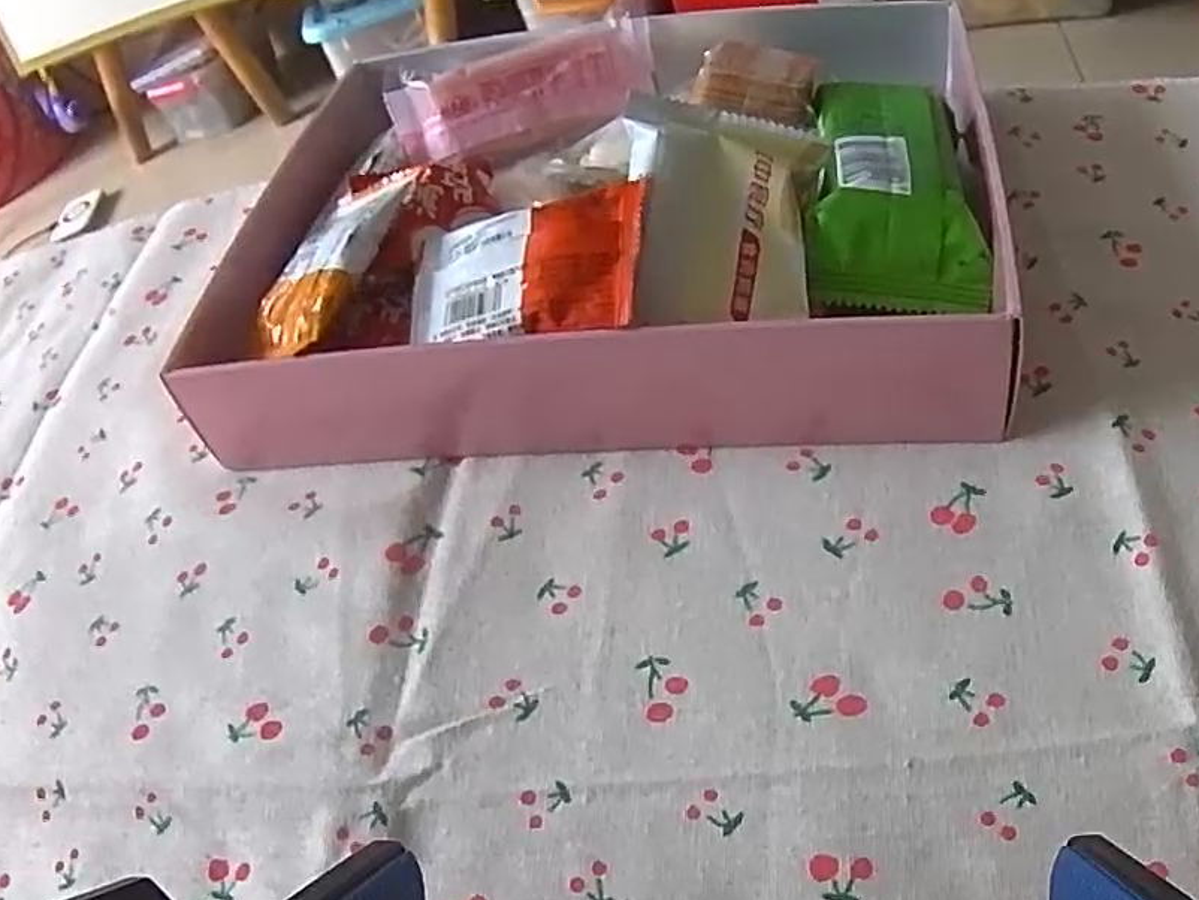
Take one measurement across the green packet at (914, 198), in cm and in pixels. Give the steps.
Physical span ≈ 4.9 cm
Endpoints: (806, 198), (974, 198)
Span in the image = 974 − 806 = 168 px
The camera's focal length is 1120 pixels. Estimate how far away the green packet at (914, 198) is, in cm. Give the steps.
Distance = focal length × physical span / span in the image = 1120 × 4.9 / 168 = 32.7 cm
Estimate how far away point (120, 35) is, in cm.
104.4
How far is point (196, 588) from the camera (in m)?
0.310
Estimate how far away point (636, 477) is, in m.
0.313
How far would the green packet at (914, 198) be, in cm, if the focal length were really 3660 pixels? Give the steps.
Distance = focal length × physical span / span in the image = 3660 × 4.9 / 168 = 106.8 cm
